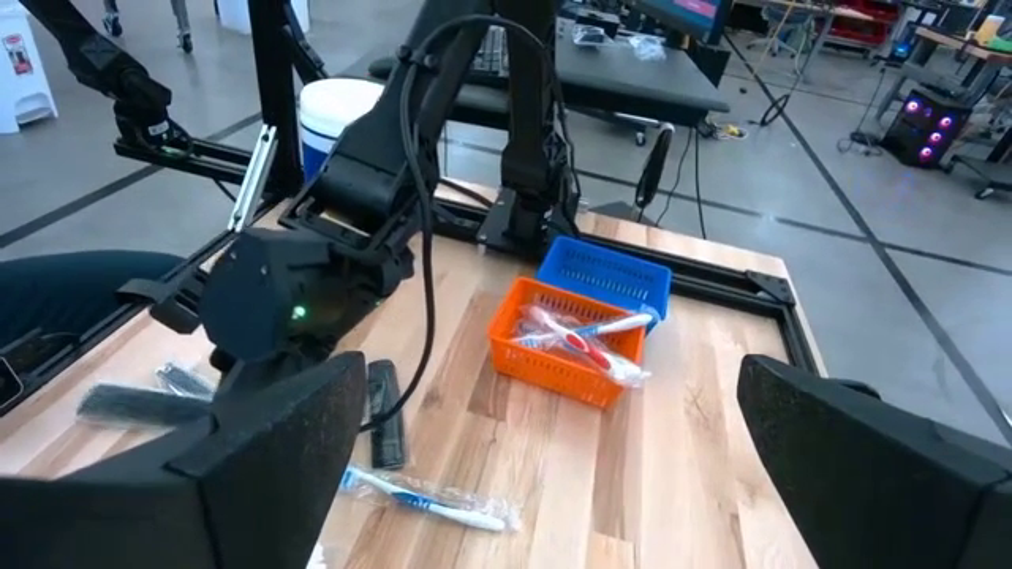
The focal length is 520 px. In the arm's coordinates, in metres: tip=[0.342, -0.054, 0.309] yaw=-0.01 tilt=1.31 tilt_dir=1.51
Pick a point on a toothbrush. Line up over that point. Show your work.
Toothbrush: pixel (479, 520)
Spot straight below the gripper: below the picture
Offset right in the picture ~ 0.024 m
Offset up in the picture ~ 0.149 m
Picture right, in the arm's axes = (cos(yaw), sin(yaw)) = (cos(-0.01), sin(-0.01)) = (1.000, -0.010)
Picture up, in the arm's axes = (-sin(yaw), cos(yaw)) = (0.010, 1.000)
Move = offset right * picture right + offset up * picture up = 0.024 * (1.000, -0.010) + 0.149 * (0.010, 1.000) = (0.025, 0.149) m
New position = tip + move = (0.342, -0.054) + (0.025, 0.149) = (0.367, 0.095) m
Distance to move = sqrt(0.025**2 + 0.149**2) = 0.151 m
Lined up before the move (within 0.02 m)? 0.151 >= 0.02, so no
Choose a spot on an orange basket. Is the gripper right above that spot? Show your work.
Orange basket: pixel (566, 376)
Spot straight below the gripper: below the picture
Offset right in the picture ~ 0.099 m
Offset up in the picture ~ 0.285 m
Picture right, in the arm's axes = (cos(yaw), sin(yaw)) = (cos(-0.01), sin(-0.01)) = (1.000, -0.010)
Picture up, in the arm's axes = (-sin(yaw), cos(yaw)) = (0.010, 1.000)
Move = offset right * picture right + offset up * picture up = 0.099 * (1.000, -0.010) + 0.285 * (0.010, 1.000) = (0.102, 0.284) m
New position = tip + move = (0.342, -0.054) + (0.102, 0.284) = (0.444, 0.230) m
Distance to move = sqrt(0.102**2 + 0.284**2) = 0.302 m
Lined up (within 0.02 m)? 0.302 >= 0.02, so no
